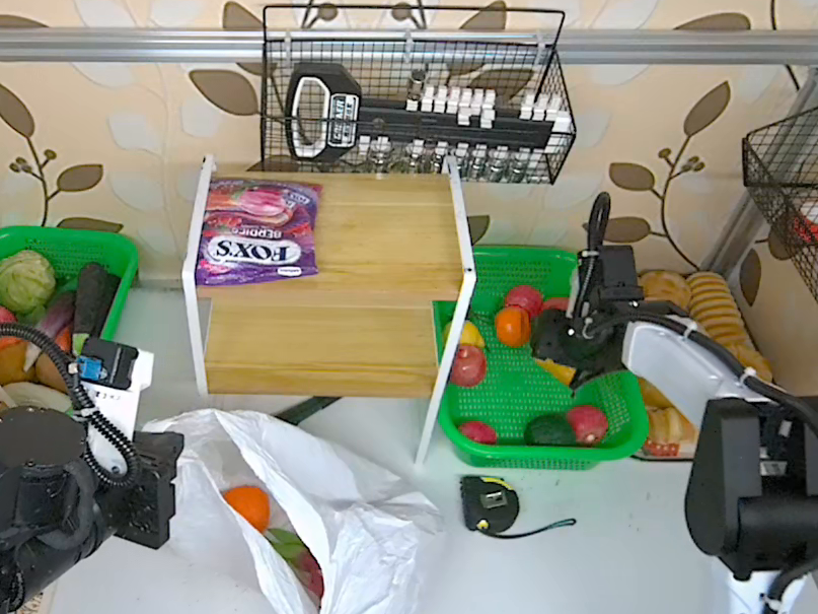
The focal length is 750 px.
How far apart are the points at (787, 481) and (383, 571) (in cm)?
34.9
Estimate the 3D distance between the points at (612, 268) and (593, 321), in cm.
8.3
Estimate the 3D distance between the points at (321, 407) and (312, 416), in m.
0.020
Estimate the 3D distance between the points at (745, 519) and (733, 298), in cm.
70.6
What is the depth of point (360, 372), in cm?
90.8
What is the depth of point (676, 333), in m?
0.705
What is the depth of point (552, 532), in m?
0.950
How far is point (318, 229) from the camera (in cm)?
82.4
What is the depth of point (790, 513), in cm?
57.0
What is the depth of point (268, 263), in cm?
76.0
